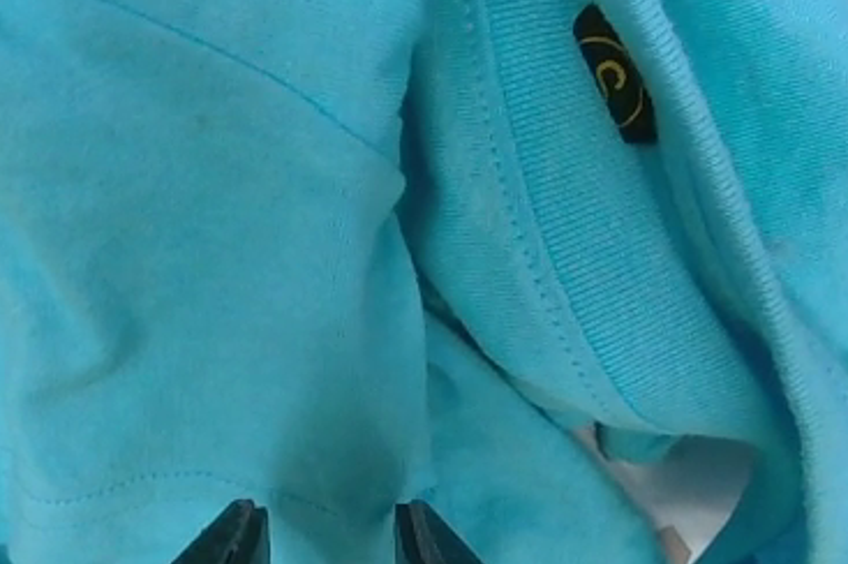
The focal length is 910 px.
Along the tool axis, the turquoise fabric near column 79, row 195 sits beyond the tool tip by 0.6 inches.
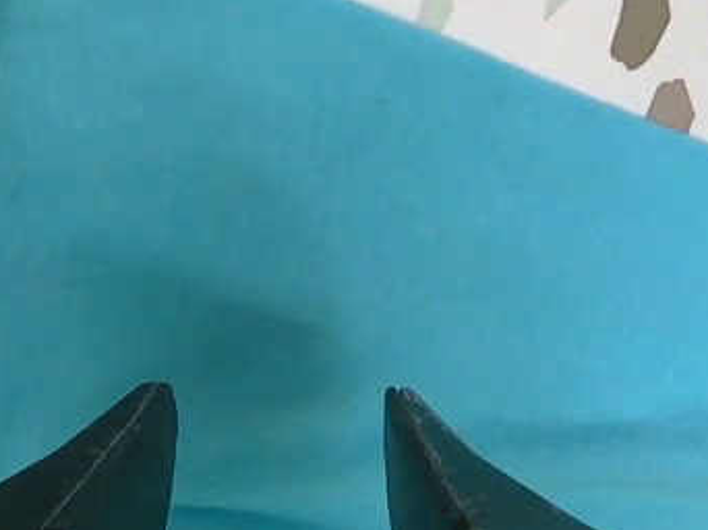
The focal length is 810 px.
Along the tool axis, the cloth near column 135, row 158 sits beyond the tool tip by 1.6 inches.
